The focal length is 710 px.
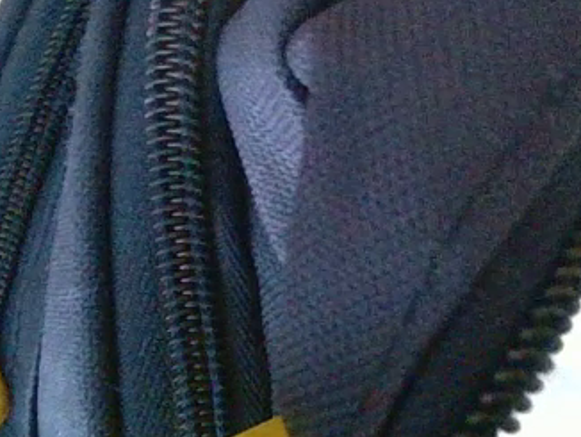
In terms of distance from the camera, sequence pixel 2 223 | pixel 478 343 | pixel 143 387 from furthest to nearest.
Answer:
1. pixel 2 223
2. pixel 143 387
3. pixel 478 343

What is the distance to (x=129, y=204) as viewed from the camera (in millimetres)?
119

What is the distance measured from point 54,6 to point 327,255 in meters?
0.089

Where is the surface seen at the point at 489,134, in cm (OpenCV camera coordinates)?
(2.3, -1.0, 8.1)

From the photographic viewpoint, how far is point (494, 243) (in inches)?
2.96

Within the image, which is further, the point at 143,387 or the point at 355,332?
the point at 143,387

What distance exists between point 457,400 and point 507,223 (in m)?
0.020

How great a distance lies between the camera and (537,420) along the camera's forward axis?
26.3cm

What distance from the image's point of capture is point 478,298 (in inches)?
2.95

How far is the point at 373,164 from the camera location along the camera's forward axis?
0.277 ft

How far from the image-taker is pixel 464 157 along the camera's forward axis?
0.081 m

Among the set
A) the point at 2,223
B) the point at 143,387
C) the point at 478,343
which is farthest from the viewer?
the point at 2,223

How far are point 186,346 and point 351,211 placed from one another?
0.145 ft

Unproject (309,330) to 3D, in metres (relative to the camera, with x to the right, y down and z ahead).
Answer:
(0.002, 0.013, 0.083)

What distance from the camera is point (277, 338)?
3.40 inches

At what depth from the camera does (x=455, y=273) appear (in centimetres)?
7.5

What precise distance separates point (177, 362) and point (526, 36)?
72 mm

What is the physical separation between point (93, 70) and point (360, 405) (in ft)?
0.257

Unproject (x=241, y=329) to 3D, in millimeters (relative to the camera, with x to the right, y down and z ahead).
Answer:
(-8, 18, 116)

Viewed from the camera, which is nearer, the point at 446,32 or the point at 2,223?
the point at 446,32

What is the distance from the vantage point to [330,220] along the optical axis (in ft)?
0.279
